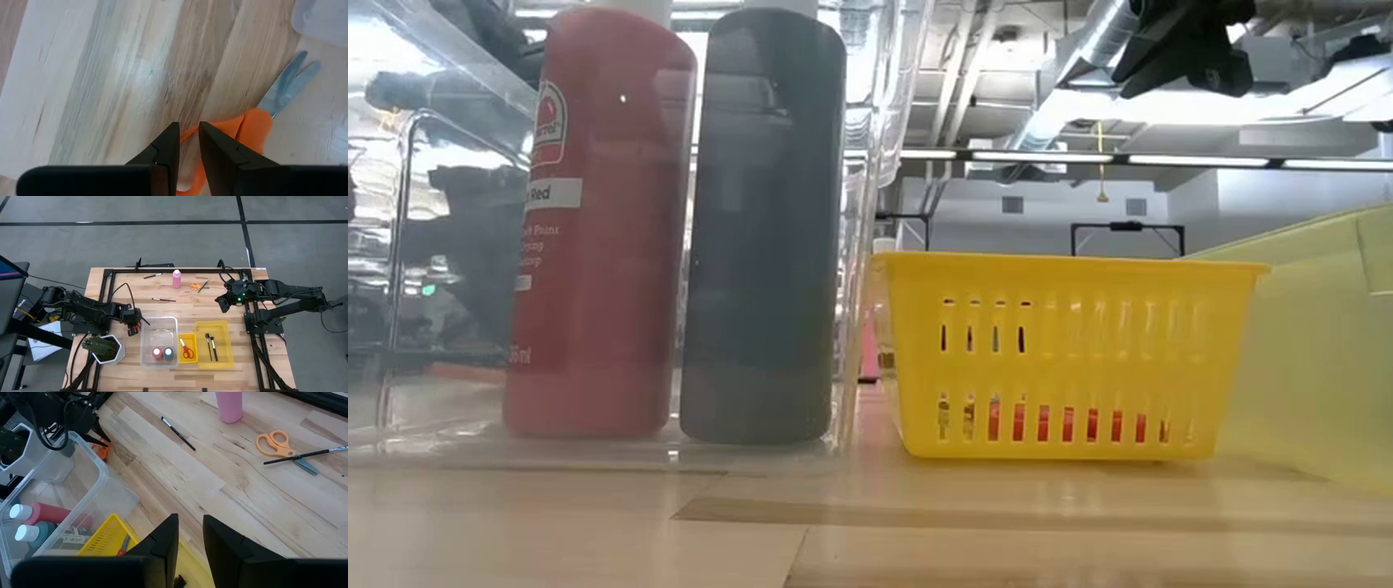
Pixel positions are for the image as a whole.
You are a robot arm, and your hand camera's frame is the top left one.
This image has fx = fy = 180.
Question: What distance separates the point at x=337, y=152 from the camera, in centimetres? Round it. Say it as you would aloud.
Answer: eleven centimetres

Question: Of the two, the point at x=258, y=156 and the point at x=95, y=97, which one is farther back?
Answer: the point at x=95, y=97

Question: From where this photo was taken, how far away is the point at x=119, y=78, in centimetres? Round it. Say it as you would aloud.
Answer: eleven centimetres

